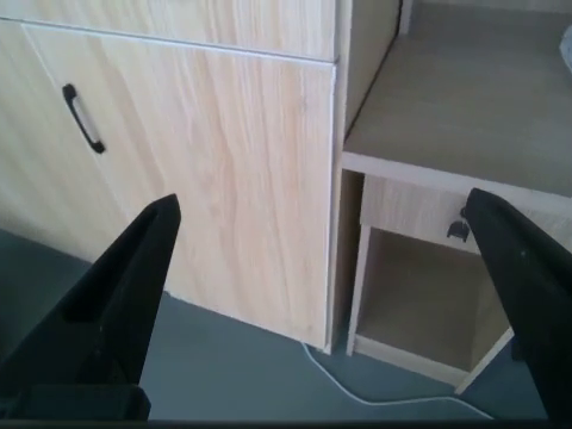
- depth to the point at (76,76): 0.55m.
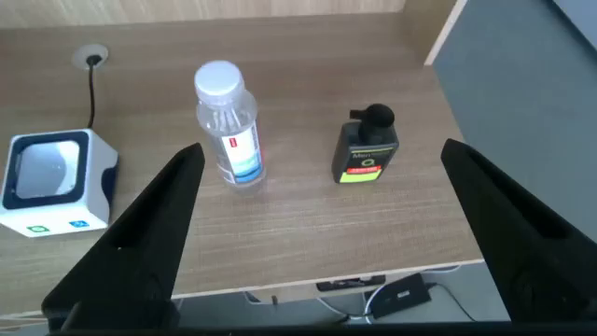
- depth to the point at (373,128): 0.34m.
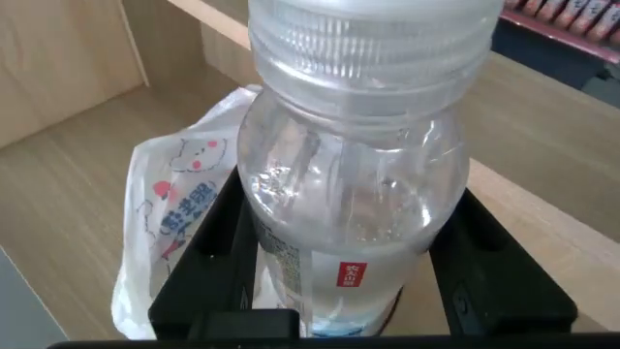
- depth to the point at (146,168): 0.43m.
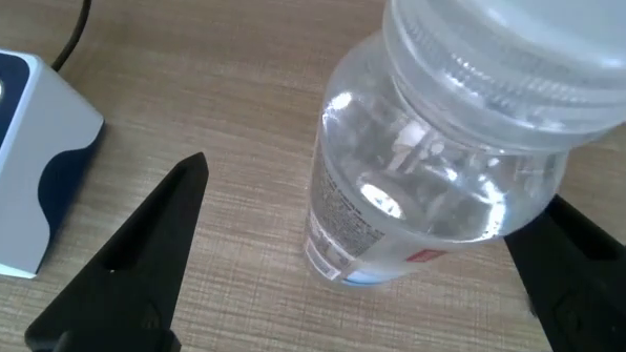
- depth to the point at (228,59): 0.29m.
